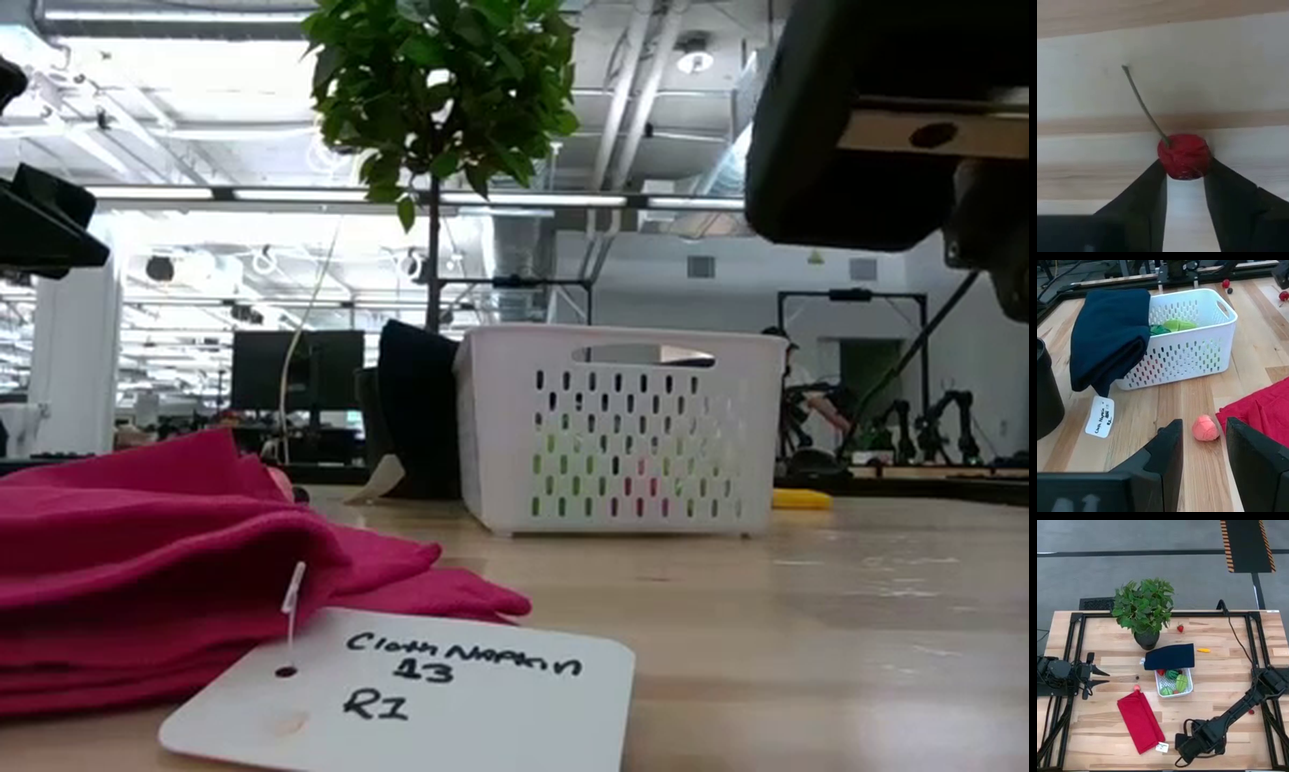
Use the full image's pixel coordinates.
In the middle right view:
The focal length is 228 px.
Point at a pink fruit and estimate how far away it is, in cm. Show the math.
Location: (1205, 429)
Edges: (1198, 417), (1210, 440)
Size in pixels = sqrt((1210 - 1198)^2 + (440 - 417)^2) = 26 px
Real size ≈ 3.0 cm
Distance from the camera = focal length * real size / size in pixels = 228 * 3.0 / 26 = 26.3 cm
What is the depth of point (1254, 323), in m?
0.468
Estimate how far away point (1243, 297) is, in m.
0.583
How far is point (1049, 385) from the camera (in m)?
0.276
